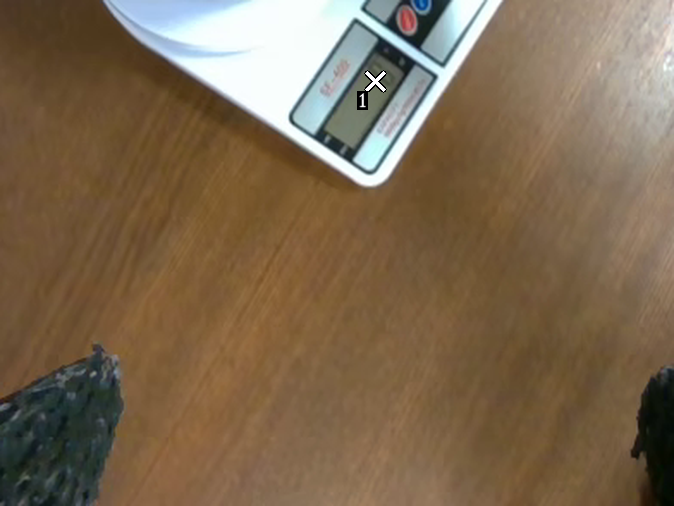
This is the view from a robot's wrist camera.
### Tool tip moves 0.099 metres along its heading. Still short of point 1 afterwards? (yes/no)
Yes

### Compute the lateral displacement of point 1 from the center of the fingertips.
Left: 0.007 metres

